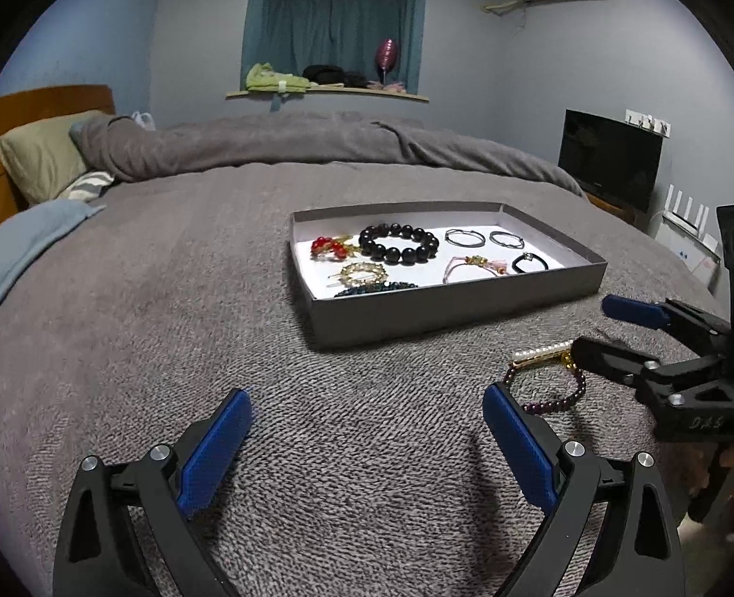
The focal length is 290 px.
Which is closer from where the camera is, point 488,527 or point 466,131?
point 488,527

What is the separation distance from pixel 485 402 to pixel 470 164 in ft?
2.880

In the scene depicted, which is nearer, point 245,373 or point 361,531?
point 361,531

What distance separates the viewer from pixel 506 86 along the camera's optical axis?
6.324 feet

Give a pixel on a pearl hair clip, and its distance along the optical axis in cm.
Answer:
[542, 354], 16.1 cm

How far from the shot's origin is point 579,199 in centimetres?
75.5

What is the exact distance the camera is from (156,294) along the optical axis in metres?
0.215

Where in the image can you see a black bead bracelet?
[399, 243]

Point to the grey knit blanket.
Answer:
(225, 288)

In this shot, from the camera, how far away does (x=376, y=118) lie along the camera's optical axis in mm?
1169

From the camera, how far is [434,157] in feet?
2.546

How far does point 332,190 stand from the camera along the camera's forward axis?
0.494 m

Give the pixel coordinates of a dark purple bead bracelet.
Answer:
[556, 405]

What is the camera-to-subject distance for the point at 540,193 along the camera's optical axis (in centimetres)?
67.4

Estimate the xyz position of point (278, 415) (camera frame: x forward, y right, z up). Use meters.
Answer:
(0.122, -0.040, -0.053)

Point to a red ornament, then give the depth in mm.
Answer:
(323,244), 281 mm

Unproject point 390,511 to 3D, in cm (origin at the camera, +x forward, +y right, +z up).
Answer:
(9.1, 0.9, -8.2)

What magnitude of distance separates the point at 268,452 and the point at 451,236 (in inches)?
12.21

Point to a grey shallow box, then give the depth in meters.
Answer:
(463,308), 0.183 meters

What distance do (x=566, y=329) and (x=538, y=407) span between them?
0.092 meters

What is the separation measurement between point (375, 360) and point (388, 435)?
0.166 feet

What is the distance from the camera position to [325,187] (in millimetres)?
511

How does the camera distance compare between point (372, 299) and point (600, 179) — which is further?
point (600, 179)
